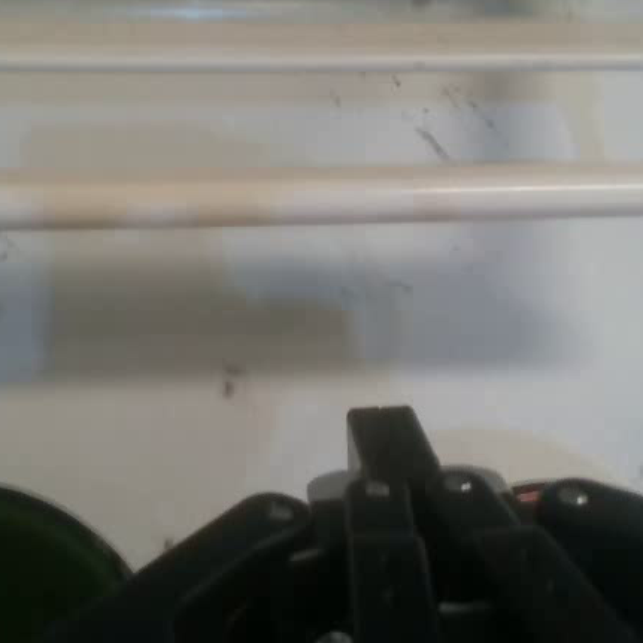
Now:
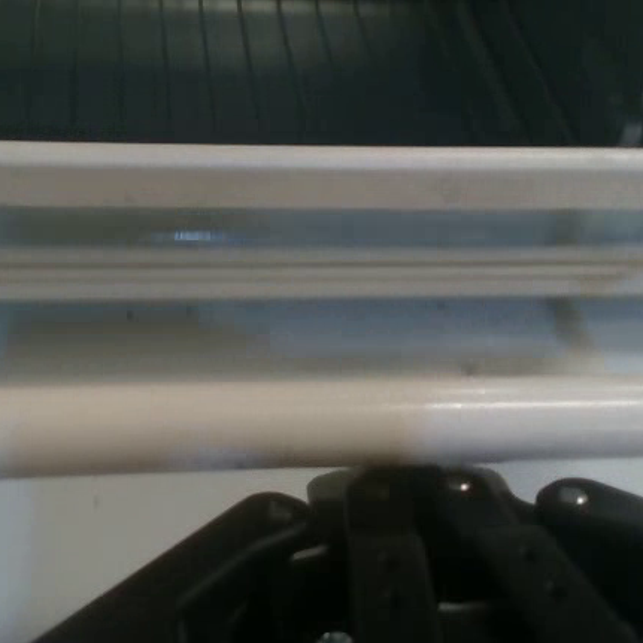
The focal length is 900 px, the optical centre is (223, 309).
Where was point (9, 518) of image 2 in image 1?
[35, 81]
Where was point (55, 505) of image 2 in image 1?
[73, 73]
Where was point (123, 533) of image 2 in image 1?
[129, 94]
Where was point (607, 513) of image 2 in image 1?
on the gripper
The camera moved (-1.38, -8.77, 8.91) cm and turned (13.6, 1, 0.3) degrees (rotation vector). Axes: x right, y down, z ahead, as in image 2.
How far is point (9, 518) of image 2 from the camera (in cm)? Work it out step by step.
Match in image 1: (35, 81)
Lens distortion: small
Without the rotation = (35, 81) rotated by (-13.6, -1, -0.3) degrees = (24, 300)
Disparity in y = 300 − 518 = -218 px
Pixels from centre = 300 − 309 = -9 px
Depth = (focal length × move down − pixels from centre × move ahead) / disparity = (900 × (-8.77) − (-9) × 8.91) / (-218) = (-7893 − (-80.19)) / (-218) = -7812.81 / (-218) = 35.8 cm
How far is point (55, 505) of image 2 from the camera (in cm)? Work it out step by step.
Match in image 1: (73, 73)
Lens distortion: small
Without the rotation = (73, 73) rotated by (-13.6, -1, -0.3) degrees = (61, 292)
Disparity in y = 292 − 505 = -213 px
Pixels from centre = 292 − 309 = -17 px
Depth = (focal length × move down − pixels from centre × move ahead) / disparity = (900 × (-8.77) − (-17) × 8.91) / (-213) = (-7893 − (-151.47)) / (-213) = -7741.53 / (-213) = 36.3 cm
